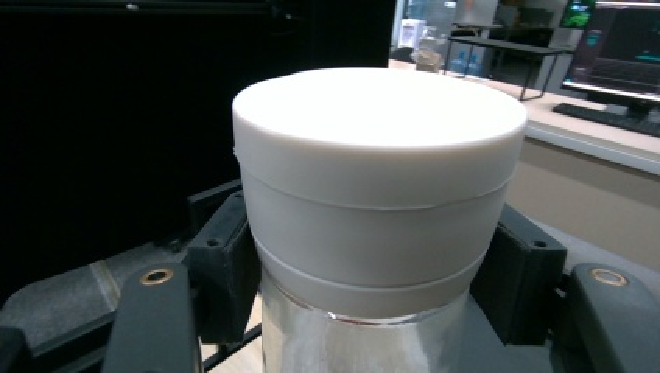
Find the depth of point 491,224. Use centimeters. 7.0 cm
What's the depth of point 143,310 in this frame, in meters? 0.062 m
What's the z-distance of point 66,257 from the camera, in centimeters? 126.6 cm
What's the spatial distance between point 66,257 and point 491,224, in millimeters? 1596 mm
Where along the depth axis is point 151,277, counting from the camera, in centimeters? 7.2 cm
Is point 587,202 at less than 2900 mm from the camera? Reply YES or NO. YES
